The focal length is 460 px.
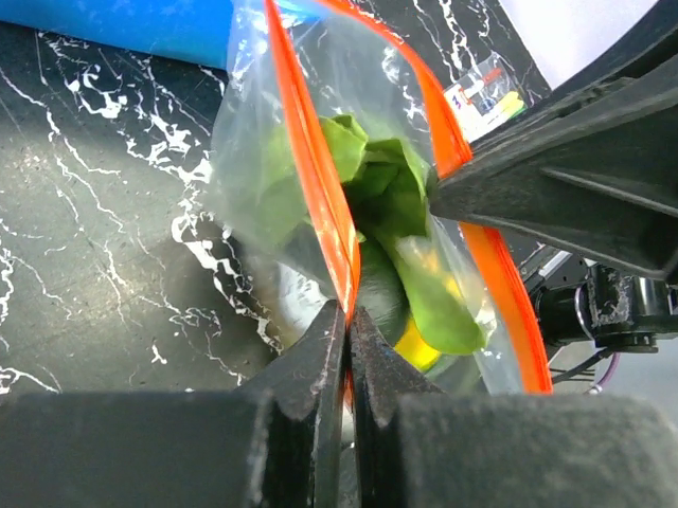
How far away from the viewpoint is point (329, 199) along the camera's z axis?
0.430 ft

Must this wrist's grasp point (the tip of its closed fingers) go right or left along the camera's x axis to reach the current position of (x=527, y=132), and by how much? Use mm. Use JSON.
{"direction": "right", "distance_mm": 56}

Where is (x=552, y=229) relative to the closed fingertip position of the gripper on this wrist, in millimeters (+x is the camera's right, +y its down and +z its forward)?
(69, -29, 2)

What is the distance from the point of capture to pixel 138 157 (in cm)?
36.2

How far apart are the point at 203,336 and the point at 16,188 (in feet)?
0.539

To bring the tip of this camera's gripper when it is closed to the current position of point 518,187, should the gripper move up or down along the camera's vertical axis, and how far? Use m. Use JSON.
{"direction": "up", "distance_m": 0.041}

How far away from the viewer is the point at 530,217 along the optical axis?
0.150 meters

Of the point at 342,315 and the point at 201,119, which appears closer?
the point at 342,315

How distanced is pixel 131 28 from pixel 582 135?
340mm

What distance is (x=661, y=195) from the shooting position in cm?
13.7

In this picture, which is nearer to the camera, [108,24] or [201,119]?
[108,24]

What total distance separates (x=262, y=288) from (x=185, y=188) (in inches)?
3.97

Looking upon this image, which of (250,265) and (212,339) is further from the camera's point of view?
(250,265)

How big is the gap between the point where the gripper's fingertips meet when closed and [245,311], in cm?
23.4

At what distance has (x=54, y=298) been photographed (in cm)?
31.5

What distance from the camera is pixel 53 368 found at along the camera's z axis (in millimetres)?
305

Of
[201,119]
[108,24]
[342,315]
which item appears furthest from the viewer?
[201,119]

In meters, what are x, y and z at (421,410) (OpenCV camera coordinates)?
(0.006, 0.012, 0.034)

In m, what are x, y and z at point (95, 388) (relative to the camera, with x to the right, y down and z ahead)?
(-0.165, 0.092, 0.313)

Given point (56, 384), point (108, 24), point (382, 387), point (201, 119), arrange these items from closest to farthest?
point (382, 387) → point (56, 384) → point (108, 24) → point (201, 119)

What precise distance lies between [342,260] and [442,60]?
487 mm

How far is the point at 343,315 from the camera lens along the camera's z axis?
12.9 cm

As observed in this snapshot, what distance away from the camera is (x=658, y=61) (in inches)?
5.17

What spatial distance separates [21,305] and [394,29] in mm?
452

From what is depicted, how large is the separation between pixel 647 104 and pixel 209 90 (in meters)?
0.358

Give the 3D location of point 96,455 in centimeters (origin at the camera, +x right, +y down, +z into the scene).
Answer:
(-1.7, 1.4, 3.2)

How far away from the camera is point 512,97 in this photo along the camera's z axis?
1.859 ft
